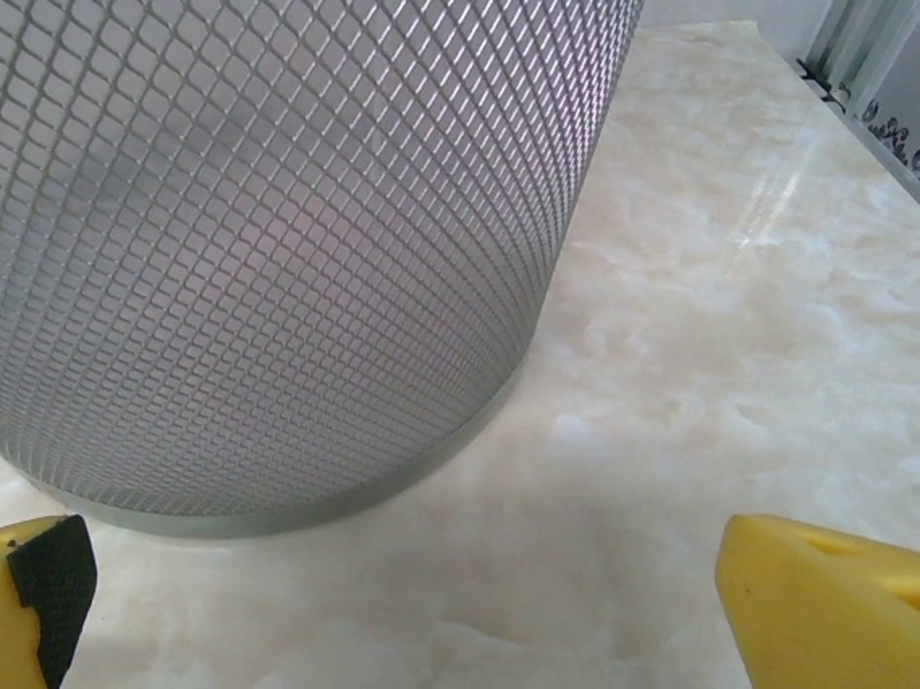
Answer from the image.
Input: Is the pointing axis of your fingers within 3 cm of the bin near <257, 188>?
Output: No.
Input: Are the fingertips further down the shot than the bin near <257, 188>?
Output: Yes.
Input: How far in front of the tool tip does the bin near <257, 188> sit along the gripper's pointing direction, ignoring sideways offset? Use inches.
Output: Along the tool axis, the bin near <257, 188> sits beyond the tool tip by 0.7 in.
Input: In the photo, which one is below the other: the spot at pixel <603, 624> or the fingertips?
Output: The spot at pixel <603, 624> appears below the fingertips in the photo.
